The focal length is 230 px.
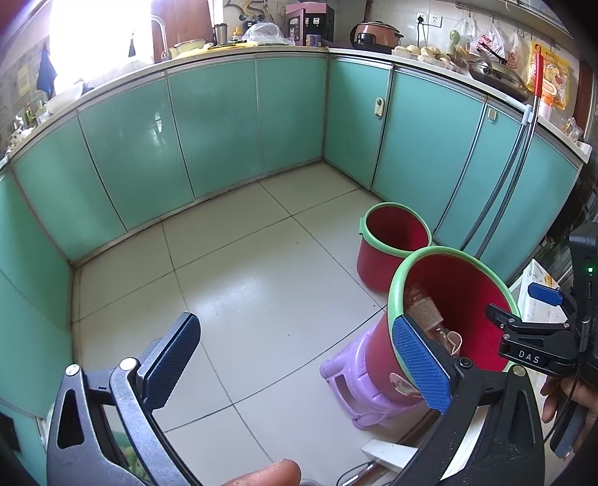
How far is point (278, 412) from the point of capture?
0.536m

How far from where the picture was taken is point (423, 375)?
7.5 centimetres

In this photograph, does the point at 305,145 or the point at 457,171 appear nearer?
the point at 457,171

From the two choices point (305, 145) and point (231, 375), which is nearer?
point (231, 375)

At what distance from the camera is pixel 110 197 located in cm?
79.1

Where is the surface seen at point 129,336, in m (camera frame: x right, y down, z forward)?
(-0.627, 0.346, 0.656)

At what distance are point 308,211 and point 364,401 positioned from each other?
2.887 feet

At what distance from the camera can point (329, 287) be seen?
82.8 cm

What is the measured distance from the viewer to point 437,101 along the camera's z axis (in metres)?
0.624

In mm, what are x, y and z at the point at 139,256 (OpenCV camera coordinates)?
(-733, 53, 912)

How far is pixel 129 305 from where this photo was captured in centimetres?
74.2

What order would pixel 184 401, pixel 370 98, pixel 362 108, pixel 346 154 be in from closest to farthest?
pixel 184 401 → pixel 370 98 → pixel 362 108 → pixel 346 154

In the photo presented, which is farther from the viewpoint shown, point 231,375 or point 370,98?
point 370,98

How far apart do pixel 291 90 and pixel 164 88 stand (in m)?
0.630

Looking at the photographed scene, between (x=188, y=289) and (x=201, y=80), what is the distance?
868mm

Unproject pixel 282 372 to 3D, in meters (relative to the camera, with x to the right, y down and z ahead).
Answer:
(-0.036, 0.387, 0.623)

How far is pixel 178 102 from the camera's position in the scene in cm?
73.0

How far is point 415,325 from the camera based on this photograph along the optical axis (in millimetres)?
94

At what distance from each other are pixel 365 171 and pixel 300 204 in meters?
0.401

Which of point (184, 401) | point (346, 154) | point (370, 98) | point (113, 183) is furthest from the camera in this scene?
point (346, 154)

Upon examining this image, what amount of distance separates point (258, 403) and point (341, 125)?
1329 millimetres

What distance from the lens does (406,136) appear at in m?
0.836

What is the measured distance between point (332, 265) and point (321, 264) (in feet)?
0.137
